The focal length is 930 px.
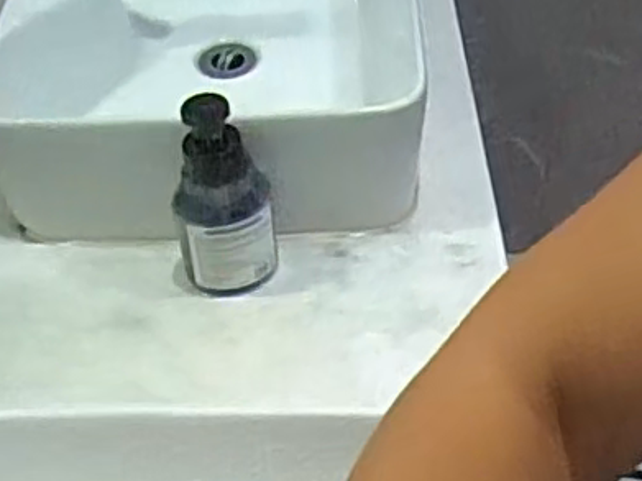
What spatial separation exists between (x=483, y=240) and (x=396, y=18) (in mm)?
304

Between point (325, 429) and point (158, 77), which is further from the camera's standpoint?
point (158, 77)

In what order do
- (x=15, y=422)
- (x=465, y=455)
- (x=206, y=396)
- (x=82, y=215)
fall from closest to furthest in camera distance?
(x=465, y=455), (x=15, y=422), (x=206, y=396), (x=82, y=215)

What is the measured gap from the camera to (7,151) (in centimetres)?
74.6

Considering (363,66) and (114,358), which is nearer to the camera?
(114,358)

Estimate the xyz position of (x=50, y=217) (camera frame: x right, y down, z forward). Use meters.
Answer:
(-0.232, -0.019, 0.784)

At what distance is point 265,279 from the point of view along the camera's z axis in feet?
2.469

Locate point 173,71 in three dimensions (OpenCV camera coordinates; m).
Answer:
(-0.146, -0.168, 0.911)

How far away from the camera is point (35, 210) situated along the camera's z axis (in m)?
0.782

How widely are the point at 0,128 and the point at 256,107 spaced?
31.1cm

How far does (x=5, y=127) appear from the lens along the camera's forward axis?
715mm

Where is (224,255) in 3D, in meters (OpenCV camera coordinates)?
(-0.074, 0.011, 0.716)

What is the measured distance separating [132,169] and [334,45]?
323 millimetres

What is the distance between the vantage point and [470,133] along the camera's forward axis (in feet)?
2.987

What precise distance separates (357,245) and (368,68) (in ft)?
0.884

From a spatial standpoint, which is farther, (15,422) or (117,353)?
(117,353)

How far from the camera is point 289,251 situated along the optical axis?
77.1 cm

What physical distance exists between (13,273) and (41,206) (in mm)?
62

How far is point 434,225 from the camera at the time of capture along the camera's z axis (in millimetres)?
797

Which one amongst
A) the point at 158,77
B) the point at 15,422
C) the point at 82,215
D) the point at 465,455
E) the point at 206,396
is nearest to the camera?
the point at 465,455

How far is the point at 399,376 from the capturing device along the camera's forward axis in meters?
0.693

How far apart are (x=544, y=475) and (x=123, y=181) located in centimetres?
48.2

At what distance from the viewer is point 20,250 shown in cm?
79.1
